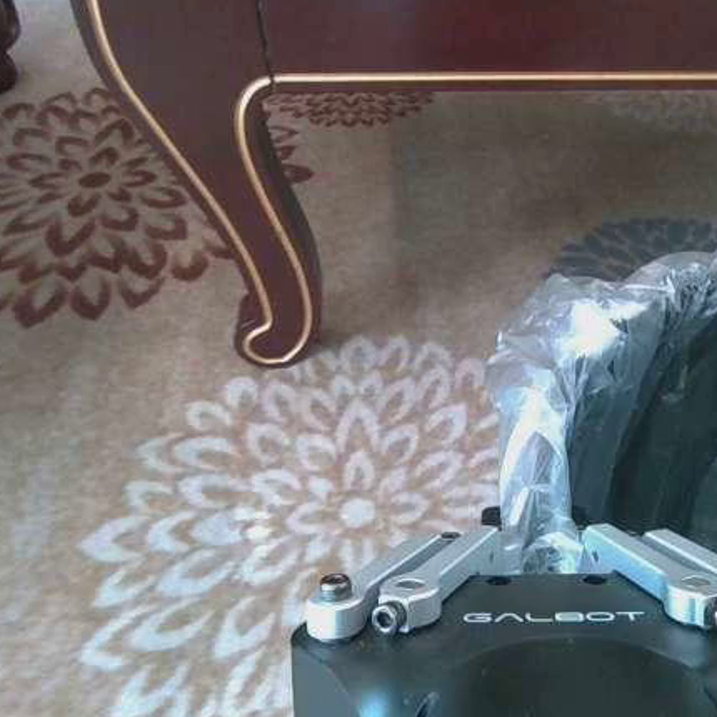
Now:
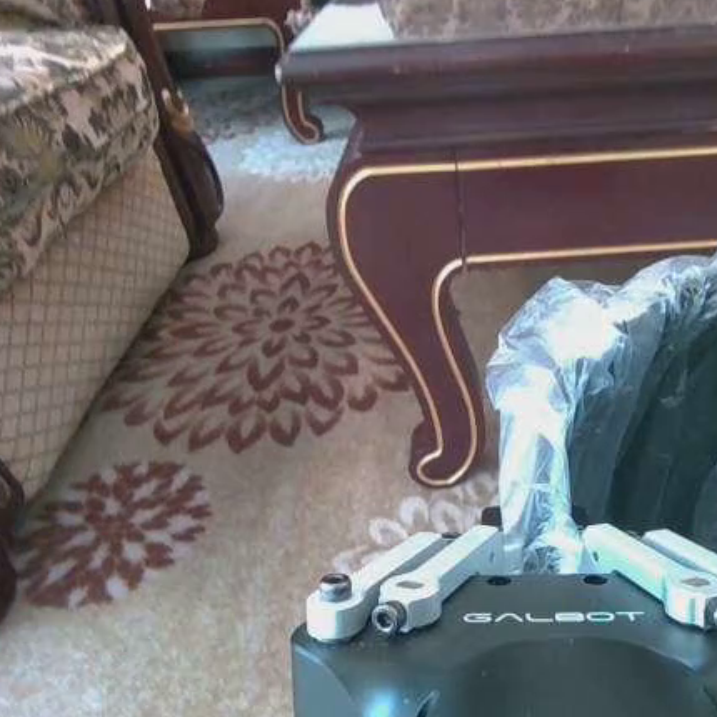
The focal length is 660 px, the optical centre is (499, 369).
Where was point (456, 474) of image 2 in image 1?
[291, 351]
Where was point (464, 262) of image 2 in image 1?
[273, 81]
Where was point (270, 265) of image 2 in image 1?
[85, 109]
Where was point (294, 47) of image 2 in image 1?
out of view
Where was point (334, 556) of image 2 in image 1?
[140, 444]
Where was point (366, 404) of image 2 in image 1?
[192, 273]
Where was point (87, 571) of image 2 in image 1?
out of view
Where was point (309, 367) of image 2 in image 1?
[126, 230]
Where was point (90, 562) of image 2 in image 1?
out of view
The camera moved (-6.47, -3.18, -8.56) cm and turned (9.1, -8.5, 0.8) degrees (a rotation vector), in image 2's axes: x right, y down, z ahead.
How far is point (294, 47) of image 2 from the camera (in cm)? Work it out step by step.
In image 1: out of view, so can't triangulate
Depth: about 48.8 cm
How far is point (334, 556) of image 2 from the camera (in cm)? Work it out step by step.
In image 1: (140, 444)
Lens distortion: small
With the camera's turn undone = (140, 444) rotated by (-9.1, 8.5, -0.8) degrees = (251, 549)
Parallax in x = 251 - 334 = -83 px
Pixels from centre = 251 - 499 = -248 px
Depth = (focal length * move right - pixels from centre * move ahead) / parallax = (660 * (-6.47) - (-248) * (-8.56)) / (-83) = (-4270.2 - 2122.88) / (-83) = -6393.08 / (-83) = 77.0 cm
